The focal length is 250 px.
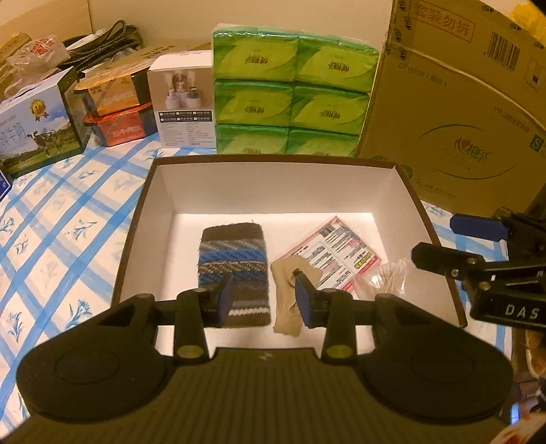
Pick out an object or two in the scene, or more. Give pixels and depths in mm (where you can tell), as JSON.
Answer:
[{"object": "tall cardboard carton", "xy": [460, 112], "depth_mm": 287}, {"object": "open box", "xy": [273, 160], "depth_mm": 323}, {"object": "blue-checked cloth", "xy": [68, 212], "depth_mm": 385}, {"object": "small clear bag", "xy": [385, 276]}, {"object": "beige sock", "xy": [293, 307]}]

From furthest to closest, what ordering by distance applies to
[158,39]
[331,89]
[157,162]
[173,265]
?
[158,39]
[331,89]
[173,265]
[157,162]

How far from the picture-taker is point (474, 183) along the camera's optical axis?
0.35 meters

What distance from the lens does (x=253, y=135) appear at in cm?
44.1

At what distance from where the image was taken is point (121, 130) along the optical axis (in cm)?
49.4

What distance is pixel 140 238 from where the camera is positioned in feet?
0.85

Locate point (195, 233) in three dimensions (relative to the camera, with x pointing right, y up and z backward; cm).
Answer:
(-10.7, -2.4, -37.5)

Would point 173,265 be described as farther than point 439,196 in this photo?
No

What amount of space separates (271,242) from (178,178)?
161 millimetres

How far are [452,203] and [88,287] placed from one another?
0.66m

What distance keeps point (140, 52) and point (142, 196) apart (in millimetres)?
948

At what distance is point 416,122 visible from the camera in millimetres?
345

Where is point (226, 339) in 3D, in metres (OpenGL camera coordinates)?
(-0.047, -0.148, -0.281)

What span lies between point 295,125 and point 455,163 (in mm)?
301

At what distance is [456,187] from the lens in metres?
0.38

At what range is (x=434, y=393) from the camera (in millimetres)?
37

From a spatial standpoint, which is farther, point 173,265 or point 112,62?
point 112,62

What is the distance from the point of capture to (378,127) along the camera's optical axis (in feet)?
1.28
